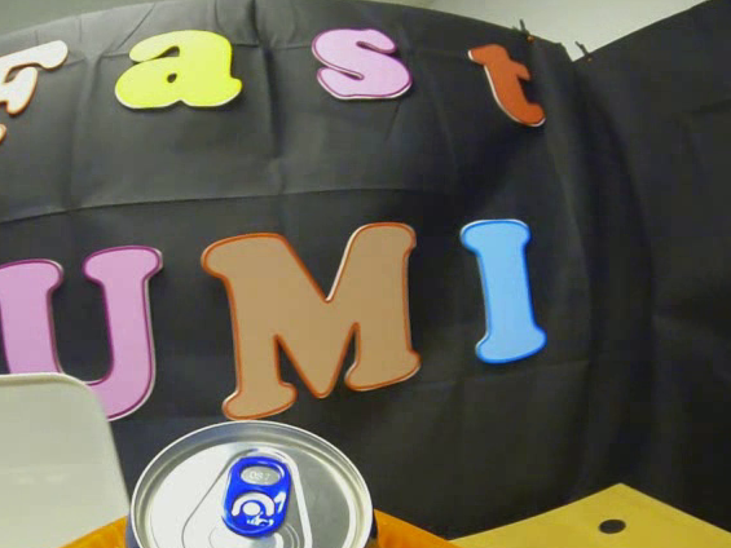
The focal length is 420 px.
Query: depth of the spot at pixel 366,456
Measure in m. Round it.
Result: It's about 0.61 metres away.
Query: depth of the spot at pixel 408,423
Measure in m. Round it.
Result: It's about 0.63 metres away.
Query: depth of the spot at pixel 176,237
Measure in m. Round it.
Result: It's about 0.56 metres away.
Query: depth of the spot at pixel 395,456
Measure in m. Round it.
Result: It's about 0.62 metres away.
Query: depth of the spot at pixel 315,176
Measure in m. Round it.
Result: It's about 0.64 metres away.
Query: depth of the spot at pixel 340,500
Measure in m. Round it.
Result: It's about 0.10 metres away.
